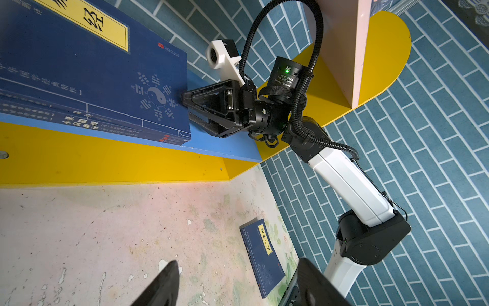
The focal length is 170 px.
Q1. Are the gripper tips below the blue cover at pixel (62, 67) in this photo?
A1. Yes.

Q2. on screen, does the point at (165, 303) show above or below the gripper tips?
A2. In the picture, the point at (165, 303) is below the gripper tips.

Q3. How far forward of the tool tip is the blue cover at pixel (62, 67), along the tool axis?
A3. Still 107 mm.

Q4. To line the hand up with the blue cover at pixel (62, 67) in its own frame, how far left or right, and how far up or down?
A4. Go 148 mm to the left and 94 mm up.

